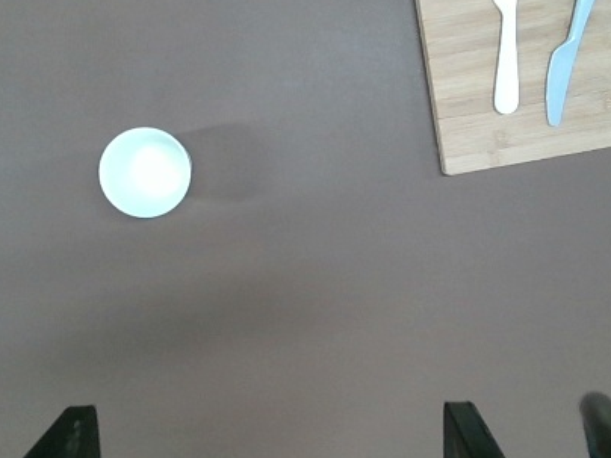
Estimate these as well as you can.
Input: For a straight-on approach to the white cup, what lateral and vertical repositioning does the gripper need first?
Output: Left by 12.9 centimetres, up by 4.8 centimetres.
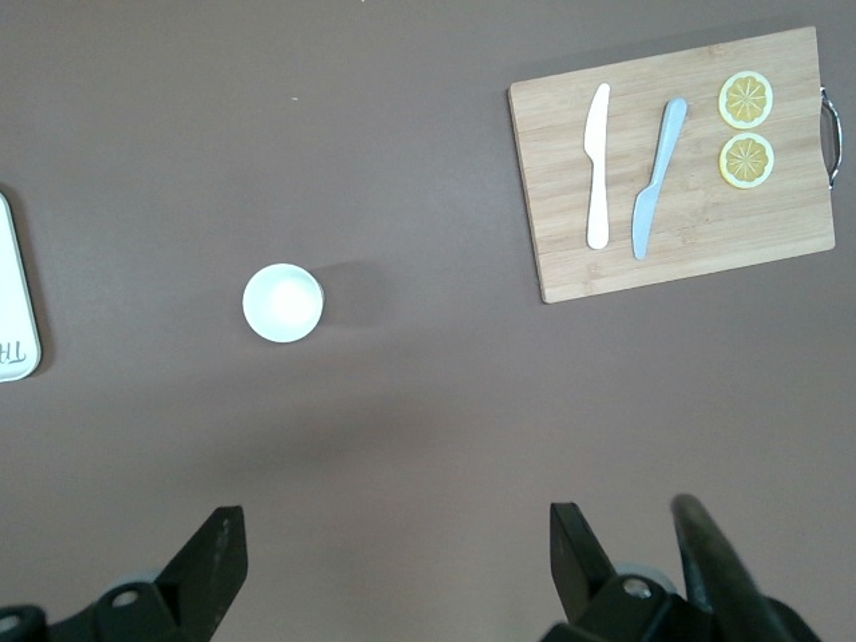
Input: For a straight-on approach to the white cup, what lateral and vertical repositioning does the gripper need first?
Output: Left by 13.5 centimetres, up by 4.3 centimetres.
